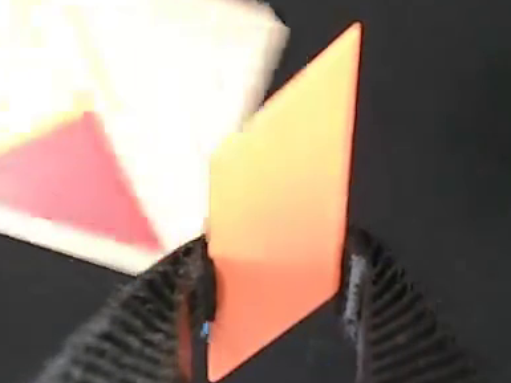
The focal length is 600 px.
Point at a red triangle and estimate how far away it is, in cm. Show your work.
Position in the image: (63, 178)
Edges: (49, 219), (79, 116)
Apparent size = sqrt((79 - 49)**2 + (219 - 116)**2) = 107 px
Physical size ~ 4.5 cm
Distance from the camera = focal length * physical size / apparent size = 600 * 4.5 / 107 = 25.2 cm
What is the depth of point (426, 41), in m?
0.260
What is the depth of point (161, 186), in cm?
25.7
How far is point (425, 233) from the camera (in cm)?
27.2
